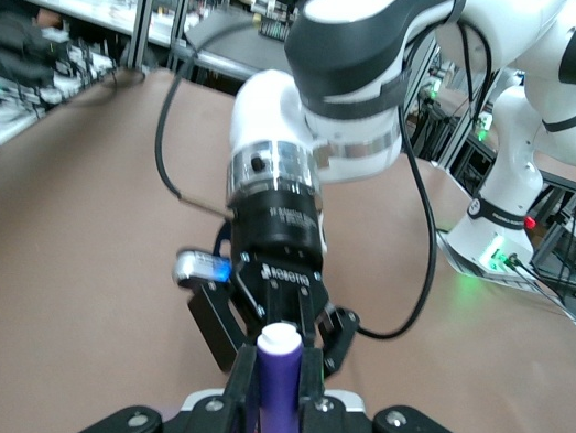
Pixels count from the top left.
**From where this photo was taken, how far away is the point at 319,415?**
113 mm

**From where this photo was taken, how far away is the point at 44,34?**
1222 mm

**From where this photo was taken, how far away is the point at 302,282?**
294 mm

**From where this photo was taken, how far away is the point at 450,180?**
1558 mm

